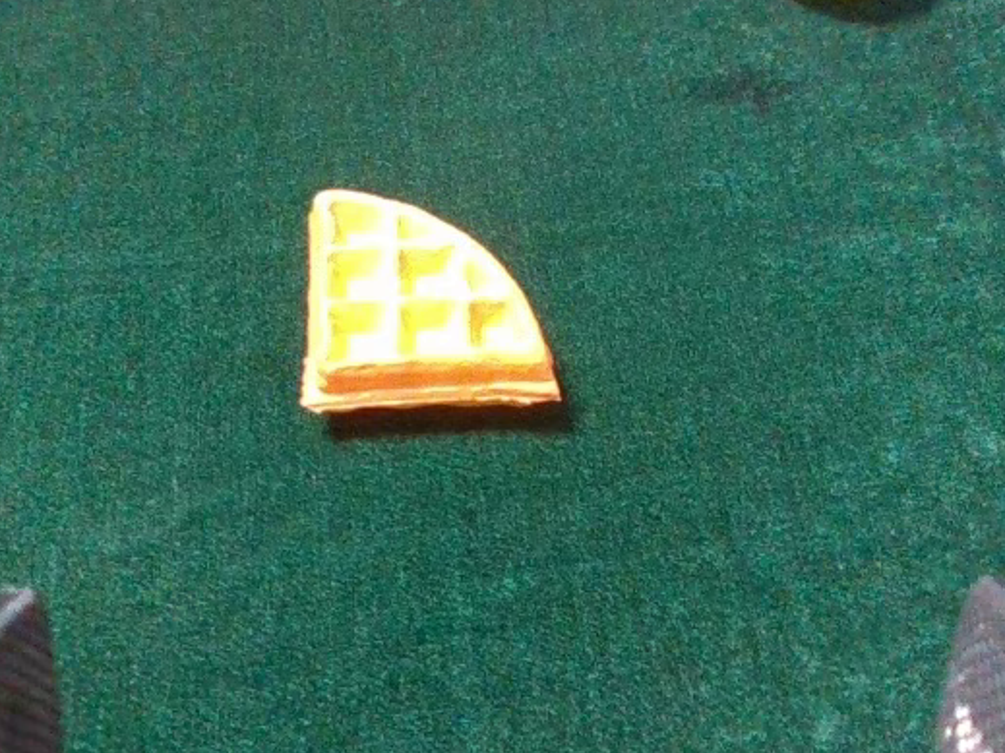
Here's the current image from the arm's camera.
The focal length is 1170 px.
Query: Give your best guess for how wide the waffle is. Roughly is fine. Say it as you would aloud.
Result: eight centimetres
Query: distance from camera to the waffle? Roughly is fine. Say it as you would aloud.
Result: forty centimetres
